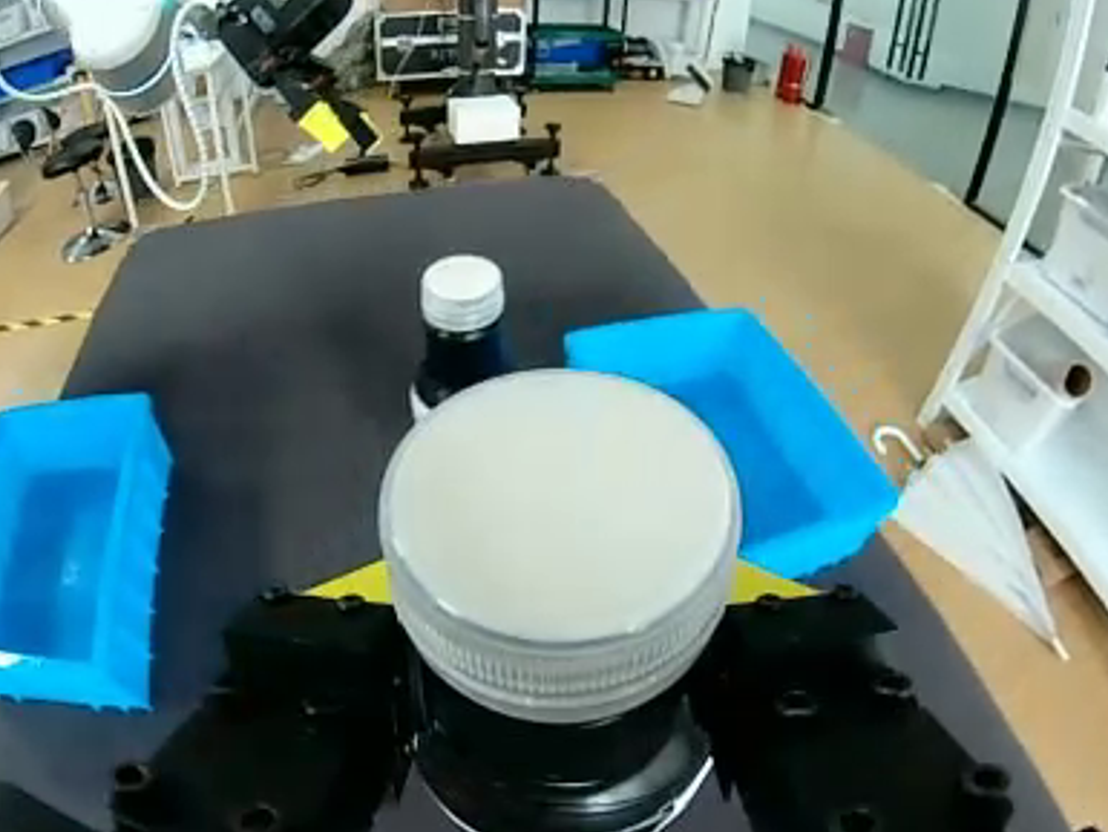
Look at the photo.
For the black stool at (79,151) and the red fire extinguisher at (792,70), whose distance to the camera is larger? the red fire extinguisher
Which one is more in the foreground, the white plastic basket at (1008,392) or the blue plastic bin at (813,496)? the blue plastic bin
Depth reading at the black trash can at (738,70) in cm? 420.1 centimeters
